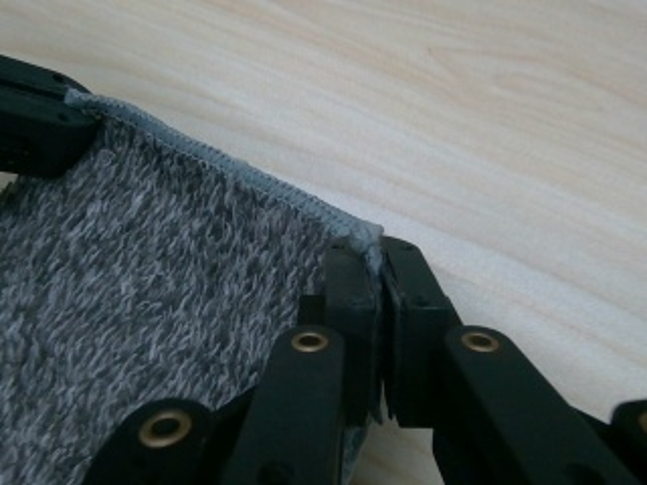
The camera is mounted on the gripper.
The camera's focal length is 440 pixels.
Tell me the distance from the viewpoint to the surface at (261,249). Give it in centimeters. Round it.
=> 10 cm
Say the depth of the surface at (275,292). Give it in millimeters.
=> 97 mm
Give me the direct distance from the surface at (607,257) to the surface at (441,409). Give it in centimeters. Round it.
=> 8 cm
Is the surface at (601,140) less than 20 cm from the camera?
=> yep
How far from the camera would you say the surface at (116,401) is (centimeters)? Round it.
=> 9 cm
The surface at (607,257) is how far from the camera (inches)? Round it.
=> 5 in
